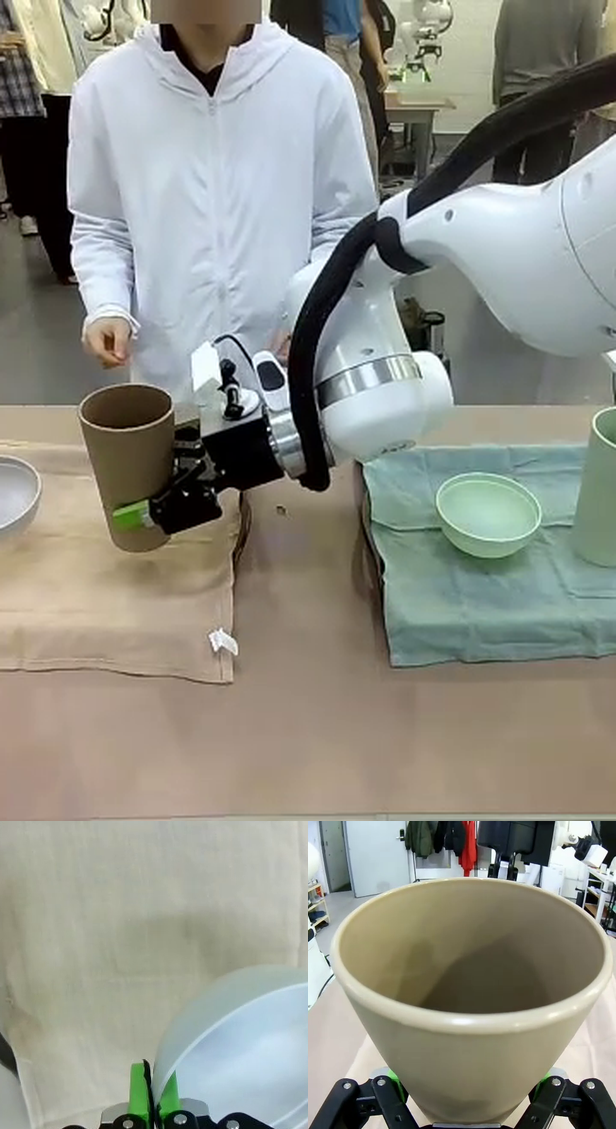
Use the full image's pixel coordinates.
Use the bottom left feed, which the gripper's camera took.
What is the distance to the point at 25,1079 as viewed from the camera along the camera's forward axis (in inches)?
8.68

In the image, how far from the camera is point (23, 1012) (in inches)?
7.89

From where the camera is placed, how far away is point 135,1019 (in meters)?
0.222

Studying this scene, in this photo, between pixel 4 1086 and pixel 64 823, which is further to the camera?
pixel 4 1086

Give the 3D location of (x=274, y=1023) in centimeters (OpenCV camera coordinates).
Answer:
(6.0, 2.4, 16.3)

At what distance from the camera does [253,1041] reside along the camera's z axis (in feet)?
0.558

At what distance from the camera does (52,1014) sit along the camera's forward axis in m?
0.205

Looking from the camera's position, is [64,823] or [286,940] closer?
[64,823]

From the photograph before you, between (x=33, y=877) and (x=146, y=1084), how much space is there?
0.118 metres

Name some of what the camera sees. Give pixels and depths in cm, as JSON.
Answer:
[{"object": "tilted bowl", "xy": [270, 1049], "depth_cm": 17.2}, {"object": "mat", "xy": [120, 868], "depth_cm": 18.0}]

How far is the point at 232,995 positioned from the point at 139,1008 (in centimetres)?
10.1

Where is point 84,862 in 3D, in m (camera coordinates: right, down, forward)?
(-0.036, -0.059, 0.173)

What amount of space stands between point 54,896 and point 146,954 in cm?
6.5

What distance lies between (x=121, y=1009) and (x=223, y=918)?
8.5 cm

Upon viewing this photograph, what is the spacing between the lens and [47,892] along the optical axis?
0.174 metres

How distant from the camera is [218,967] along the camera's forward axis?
219mm

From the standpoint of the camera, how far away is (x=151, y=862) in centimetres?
18.3
